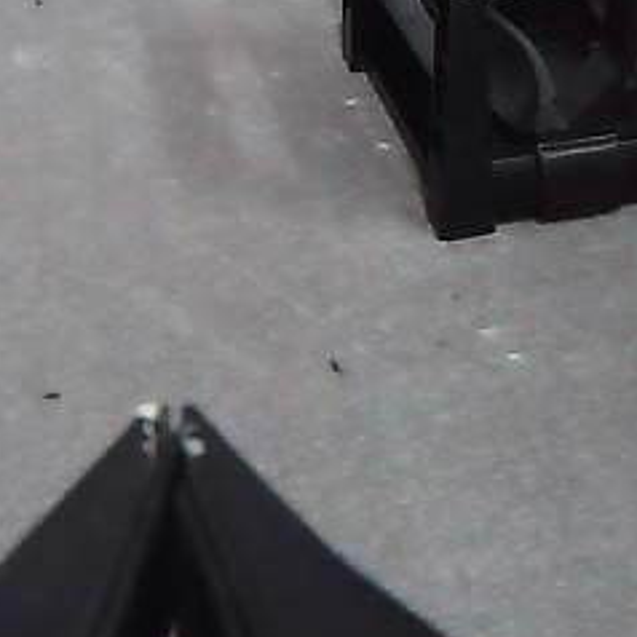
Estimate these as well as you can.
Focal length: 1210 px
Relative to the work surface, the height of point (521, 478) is 0.0 inches.
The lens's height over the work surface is 8.3 inches.
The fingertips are 4.7 inches off the work surface.
